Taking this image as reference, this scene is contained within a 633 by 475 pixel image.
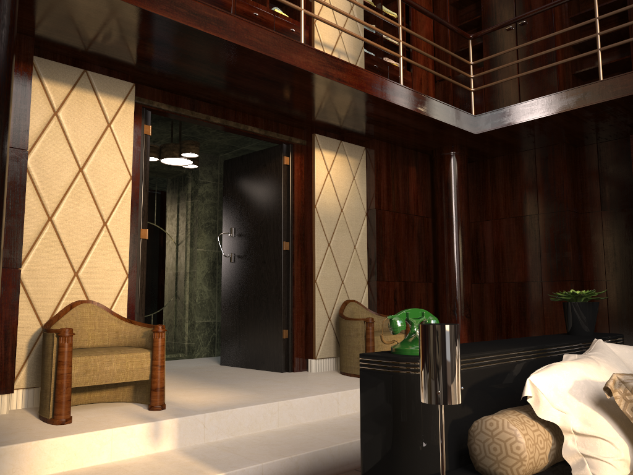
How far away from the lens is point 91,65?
3.22 meters

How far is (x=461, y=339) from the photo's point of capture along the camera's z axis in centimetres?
474

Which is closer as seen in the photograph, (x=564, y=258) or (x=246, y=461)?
(x=246, y=461)

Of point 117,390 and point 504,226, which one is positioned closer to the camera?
point 117,390

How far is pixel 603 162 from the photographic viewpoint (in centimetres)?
484

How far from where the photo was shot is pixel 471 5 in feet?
18.7

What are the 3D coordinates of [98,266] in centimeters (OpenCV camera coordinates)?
(-123, 16, 310)

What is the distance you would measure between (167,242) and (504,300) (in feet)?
10.9

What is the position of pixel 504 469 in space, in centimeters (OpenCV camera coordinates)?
(47, 57, 135)

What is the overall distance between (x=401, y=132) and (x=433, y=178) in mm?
866

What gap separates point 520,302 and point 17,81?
4306mm

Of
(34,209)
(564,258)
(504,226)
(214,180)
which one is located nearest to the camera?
(34,209)

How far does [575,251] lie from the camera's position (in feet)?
15.7

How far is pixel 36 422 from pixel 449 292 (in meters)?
3.39

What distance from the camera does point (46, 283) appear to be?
9.55 feet

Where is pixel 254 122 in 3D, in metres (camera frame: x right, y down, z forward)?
(-0.47, -0.87, 4.13)

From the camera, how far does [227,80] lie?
11.4 ft

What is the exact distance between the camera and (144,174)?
139 inches

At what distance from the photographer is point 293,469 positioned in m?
2.41

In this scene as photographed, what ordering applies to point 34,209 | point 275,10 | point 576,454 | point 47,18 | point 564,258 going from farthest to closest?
1. point 564,258
2. point 275,10
3. point 34,209
4. point 47,18
5. point 576,454

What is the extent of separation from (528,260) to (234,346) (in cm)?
275

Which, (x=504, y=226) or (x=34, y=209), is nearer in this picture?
(x=34, y=209)

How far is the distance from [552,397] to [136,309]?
8.58ft
